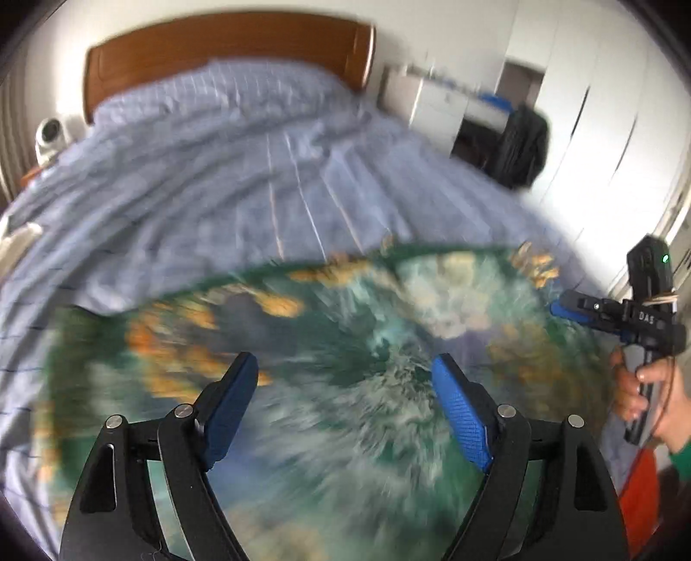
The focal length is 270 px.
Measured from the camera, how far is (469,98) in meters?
1.290

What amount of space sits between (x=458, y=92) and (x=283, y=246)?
1.698 meters

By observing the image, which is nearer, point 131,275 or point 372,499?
point 372,499

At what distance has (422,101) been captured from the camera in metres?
1.265

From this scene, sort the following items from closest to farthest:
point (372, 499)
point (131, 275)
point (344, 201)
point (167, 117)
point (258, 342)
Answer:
point (372, 499)
point (258, 342)
point (131, 275)
point (344, 201)
point (167, 117)

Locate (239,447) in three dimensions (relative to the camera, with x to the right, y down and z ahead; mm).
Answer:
(-63, 97, 132)

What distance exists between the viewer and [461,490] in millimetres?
125

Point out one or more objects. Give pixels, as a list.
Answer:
- green printed garment [354, 345]
- green sleeve [679, 462]

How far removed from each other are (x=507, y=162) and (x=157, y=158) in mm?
1921

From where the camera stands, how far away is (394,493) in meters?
0.124

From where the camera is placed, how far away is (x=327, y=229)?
1.125 feet

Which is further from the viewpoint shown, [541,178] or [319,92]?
[541,178]

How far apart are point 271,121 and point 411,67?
1510 mm

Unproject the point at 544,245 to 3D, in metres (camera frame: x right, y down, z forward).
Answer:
(0.392, -0.081, 0.415)

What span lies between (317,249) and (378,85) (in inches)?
72.55

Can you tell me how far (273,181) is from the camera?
410 mm

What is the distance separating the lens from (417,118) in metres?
1.353

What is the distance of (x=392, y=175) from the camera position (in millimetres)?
493
